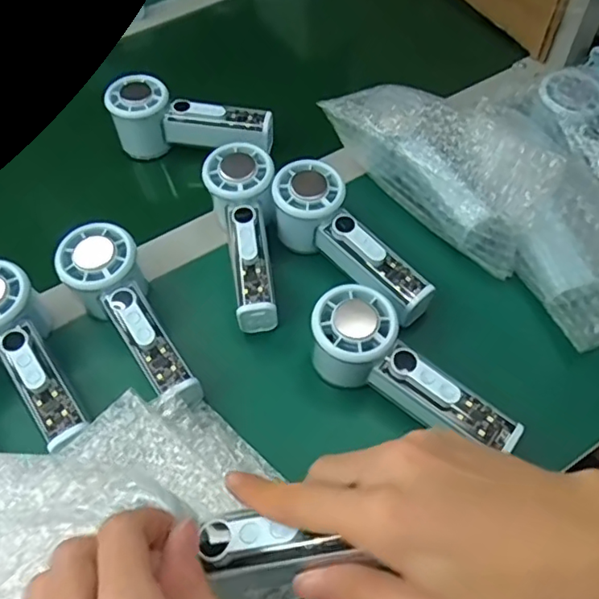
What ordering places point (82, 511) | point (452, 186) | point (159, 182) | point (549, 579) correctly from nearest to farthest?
point (549, 579) → point (82, 511) → point (452, 186) → point (159, 182)

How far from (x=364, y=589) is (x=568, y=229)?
289 mm

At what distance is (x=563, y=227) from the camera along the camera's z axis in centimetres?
41.0

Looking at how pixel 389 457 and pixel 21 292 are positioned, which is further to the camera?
pixel 21 292

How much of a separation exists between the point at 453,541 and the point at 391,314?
18.2cm

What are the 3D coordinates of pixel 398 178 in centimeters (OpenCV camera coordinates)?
(8.5, -10.4, 49.1)

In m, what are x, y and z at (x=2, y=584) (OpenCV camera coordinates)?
(-0.136, 0.131, 0.261)

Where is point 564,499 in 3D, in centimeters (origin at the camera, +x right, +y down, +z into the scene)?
(10.9, 8.2, 23.4)

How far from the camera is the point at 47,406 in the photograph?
0.382 metres

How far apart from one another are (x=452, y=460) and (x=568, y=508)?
1.89 inches

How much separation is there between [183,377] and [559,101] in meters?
0.387

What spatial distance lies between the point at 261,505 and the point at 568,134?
397mm

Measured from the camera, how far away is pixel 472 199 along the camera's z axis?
446 mm

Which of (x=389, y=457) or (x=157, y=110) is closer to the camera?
(x=389, y=457)

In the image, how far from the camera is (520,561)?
0.220m

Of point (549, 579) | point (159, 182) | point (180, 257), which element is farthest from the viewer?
point (159, 182)

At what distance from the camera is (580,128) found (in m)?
0.474

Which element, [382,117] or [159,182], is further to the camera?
[159,182]

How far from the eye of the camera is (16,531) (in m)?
0.274

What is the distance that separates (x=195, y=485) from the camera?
35.3 cm

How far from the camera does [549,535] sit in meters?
0.221

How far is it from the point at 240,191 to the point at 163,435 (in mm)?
198

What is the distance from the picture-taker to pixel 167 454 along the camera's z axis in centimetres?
35.7
